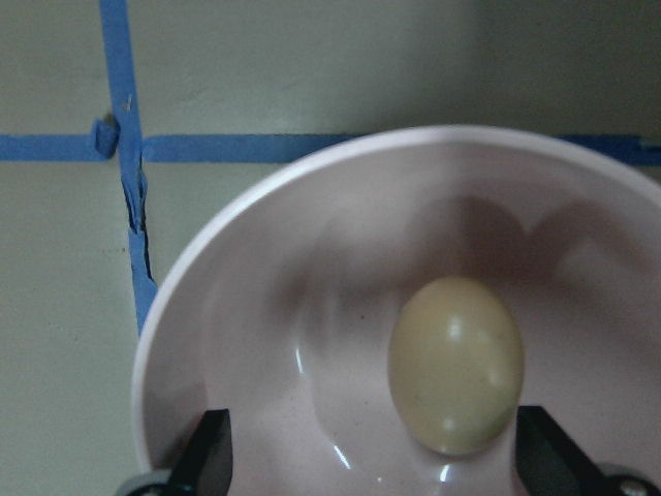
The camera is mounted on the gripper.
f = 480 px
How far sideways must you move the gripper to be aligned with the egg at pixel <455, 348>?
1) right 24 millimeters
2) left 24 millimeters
1) right 24 millimeters
